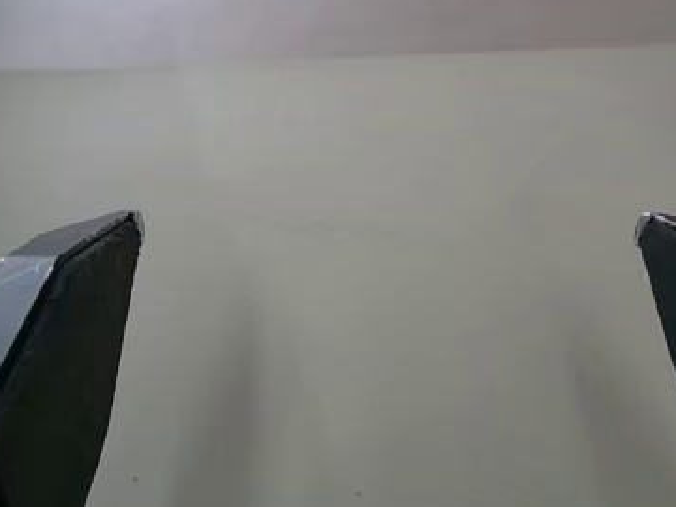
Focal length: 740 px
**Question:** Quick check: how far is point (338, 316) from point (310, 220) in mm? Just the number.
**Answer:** 31

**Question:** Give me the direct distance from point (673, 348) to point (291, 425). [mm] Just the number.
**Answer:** 78

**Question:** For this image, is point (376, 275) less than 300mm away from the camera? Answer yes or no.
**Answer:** yes

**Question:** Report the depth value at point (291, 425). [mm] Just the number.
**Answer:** 149

